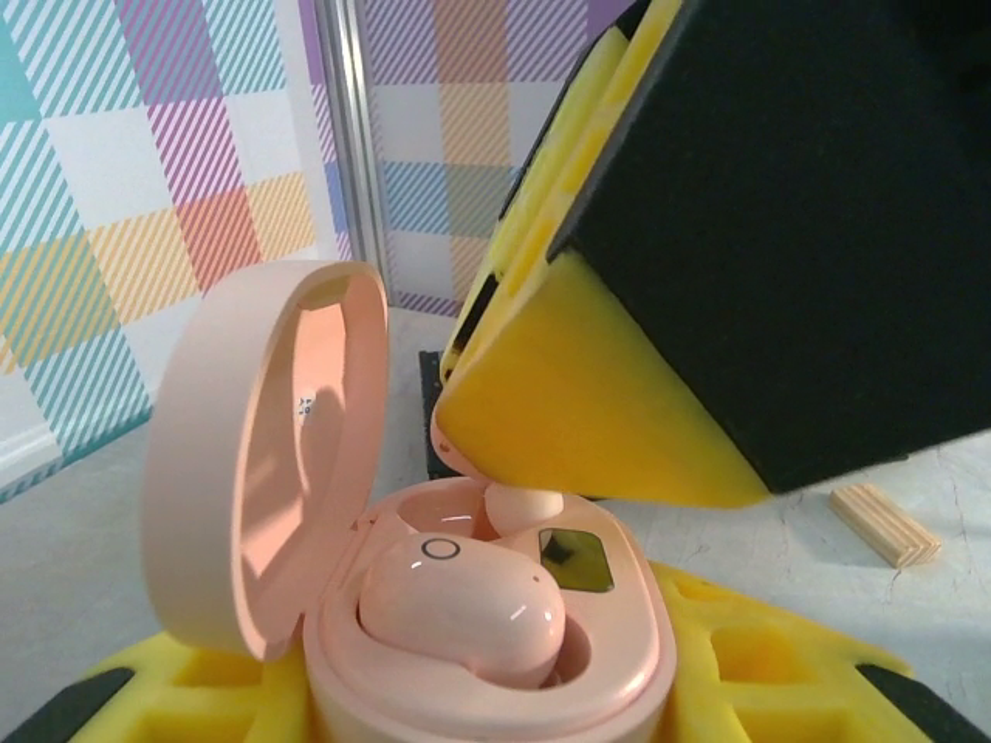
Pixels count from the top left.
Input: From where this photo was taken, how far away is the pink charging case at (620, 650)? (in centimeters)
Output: 5.7 cm.
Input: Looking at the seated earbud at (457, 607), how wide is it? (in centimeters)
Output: 1.3 cm.
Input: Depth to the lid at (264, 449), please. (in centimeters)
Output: 7.2 cm.
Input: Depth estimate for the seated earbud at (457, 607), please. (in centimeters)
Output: 5.6 cm.
